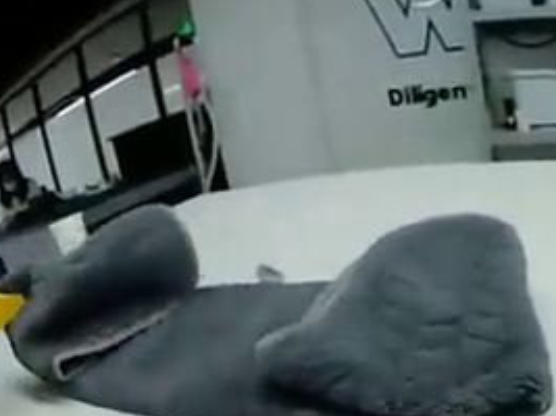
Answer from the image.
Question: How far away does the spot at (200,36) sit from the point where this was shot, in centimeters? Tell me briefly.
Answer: Looking through the camera, the spot at (200,36) is about 277.5 cm away.

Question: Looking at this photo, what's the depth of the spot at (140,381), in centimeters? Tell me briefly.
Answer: The spot at (140,381) sits 27.7 cm from the camera.

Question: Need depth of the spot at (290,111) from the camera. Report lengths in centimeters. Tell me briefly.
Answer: Along the camera's viewing axis, the spot at (290,111) is 270.4 cm out.

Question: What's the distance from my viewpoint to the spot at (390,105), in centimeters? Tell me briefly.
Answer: From where the picture was taken, the spot at (390,105) is about 254.1 cm away.

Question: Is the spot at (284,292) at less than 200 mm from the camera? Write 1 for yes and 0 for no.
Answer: 0

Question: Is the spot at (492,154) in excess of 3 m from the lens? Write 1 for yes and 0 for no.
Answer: 0

